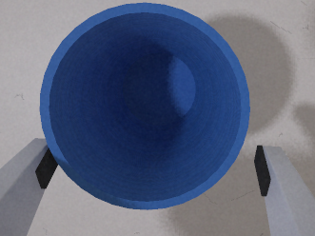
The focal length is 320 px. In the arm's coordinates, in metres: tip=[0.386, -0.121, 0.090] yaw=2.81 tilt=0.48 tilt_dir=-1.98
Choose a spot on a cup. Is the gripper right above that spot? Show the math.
Cup: at (145, 105)
Going straight down, the gripper lands at: (165, 116)
Offset right in the image: about -0.012 m
Offset up in the image: about 0.005 m
Image right, in the arm's axes = (cos(yaw), sin(yaw)) = (cos(2.81), sin(2.81)) = (-0.946, 0.326)
Image up, in the arm's axes = (-sin(yaw), cos(yaw)) = (-0.326, -0.946)
Move = offset right * image right + offset up * image up = -0.012 * (-0.946, 0.326) + 0.005 * (-0.326, -0.946) = (0.010, -0.009) m
Goal = tip + move = (0.386, -0.121) + (0.010, -0.009) = (0.396, -0.130) m
Distance to move = sqrt(0.010^2 + (-0.009)^2) = 0.013 m
Lined up (within 0.02 m)? 0.013 < 0.02, so yes
